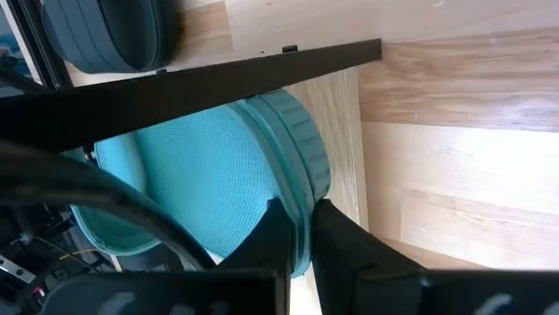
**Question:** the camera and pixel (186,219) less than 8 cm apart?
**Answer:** No

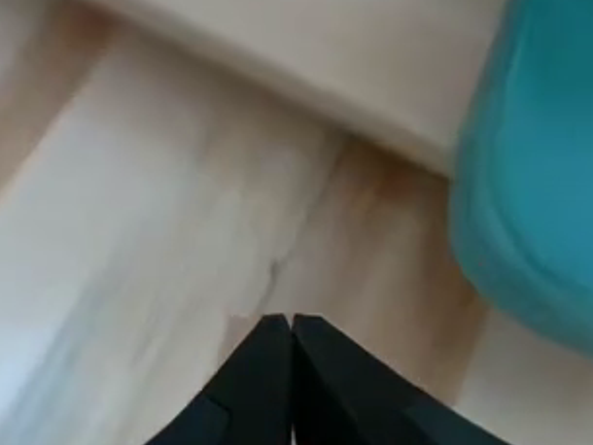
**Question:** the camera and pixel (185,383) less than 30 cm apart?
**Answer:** Yes

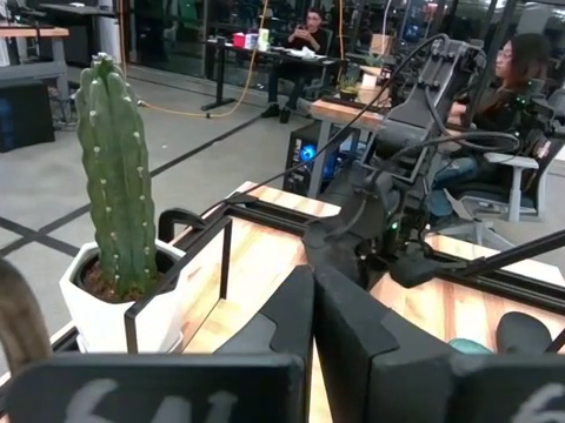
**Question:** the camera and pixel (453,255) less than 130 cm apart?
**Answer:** Yes

